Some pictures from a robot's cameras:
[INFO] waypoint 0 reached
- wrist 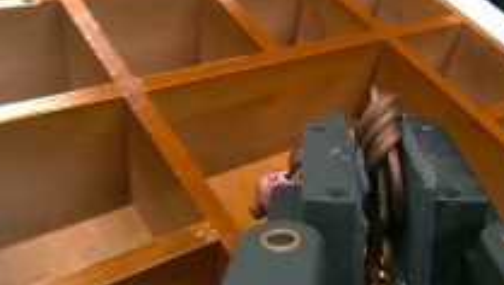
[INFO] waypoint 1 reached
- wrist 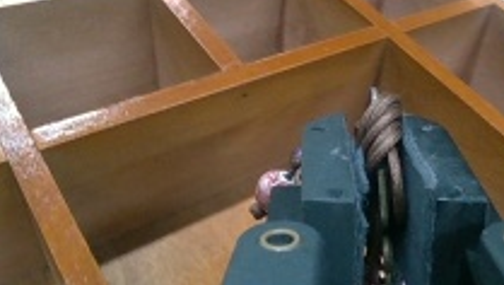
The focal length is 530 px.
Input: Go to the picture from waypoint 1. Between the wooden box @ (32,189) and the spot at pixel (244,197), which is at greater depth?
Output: The spot at pixel (244,197).
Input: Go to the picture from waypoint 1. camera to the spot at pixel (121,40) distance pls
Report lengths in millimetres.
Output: 205 millimetres.
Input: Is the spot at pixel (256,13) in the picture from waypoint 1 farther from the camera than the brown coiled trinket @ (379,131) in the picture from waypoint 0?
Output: Yes.
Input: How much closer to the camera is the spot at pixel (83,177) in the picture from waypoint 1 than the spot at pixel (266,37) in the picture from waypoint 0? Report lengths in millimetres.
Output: 75 millimetres.
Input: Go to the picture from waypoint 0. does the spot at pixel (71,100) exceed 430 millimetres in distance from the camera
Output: No.
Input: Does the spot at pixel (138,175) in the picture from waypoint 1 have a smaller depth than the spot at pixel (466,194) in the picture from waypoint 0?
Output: No.
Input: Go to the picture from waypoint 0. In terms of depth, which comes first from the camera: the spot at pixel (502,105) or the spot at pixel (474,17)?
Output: The spot at pixel (502,105).
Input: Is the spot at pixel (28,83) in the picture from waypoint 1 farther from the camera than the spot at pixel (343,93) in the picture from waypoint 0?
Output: No.
